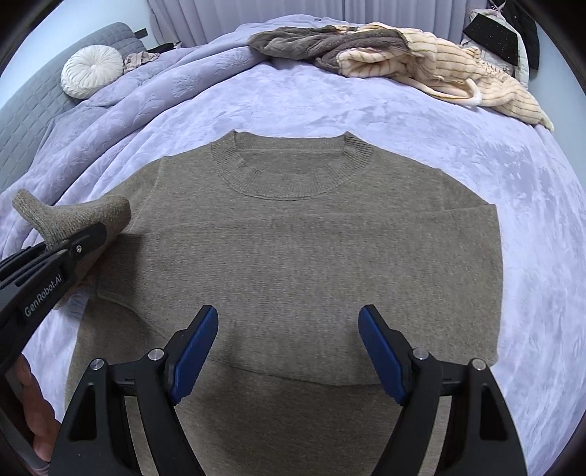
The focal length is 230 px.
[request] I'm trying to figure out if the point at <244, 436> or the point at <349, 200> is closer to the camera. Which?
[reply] point at <244, 436>
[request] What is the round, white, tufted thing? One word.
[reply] Cushion
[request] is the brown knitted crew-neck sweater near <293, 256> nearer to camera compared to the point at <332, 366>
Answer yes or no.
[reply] No.
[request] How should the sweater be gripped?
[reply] Pinch the fabric gently at an edge and lift slowly so the knit doesn't stretch.
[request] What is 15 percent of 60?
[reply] It's 9
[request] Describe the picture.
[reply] A grey-brown sweater is being folded on a bed with pale lavender bedding, with black and blue grippers reaching in and more fabric lying behind it.
